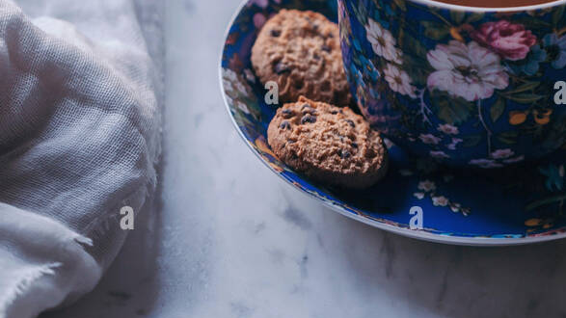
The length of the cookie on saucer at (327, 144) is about 35 mm.
